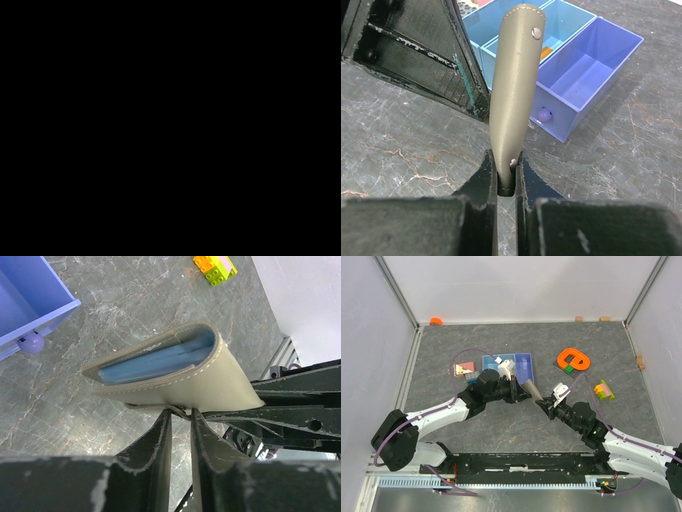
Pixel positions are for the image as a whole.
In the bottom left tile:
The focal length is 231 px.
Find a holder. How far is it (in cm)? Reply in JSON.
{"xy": [183, 381], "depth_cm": 10.3}
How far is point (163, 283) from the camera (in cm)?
35.0
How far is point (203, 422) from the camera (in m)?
0.115
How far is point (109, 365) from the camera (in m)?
0.119
